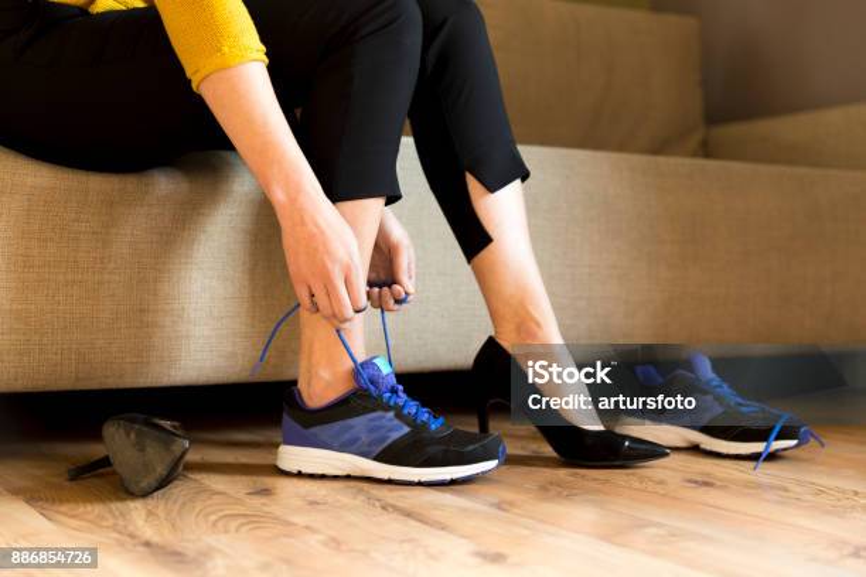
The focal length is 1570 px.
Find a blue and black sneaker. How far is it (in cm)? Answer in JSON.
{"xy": [379, 433], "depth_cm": 174.4}
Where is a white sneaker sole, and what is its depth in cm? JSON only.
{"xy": [370, 465], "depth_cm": 174.8}
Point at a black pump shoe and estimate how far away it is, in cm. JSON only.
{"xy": [559, 433], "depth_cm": 184.5}
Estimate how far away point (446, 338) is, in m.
2.160
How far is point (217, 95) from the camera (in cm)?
163.7
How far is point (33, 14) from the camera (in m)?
1.772
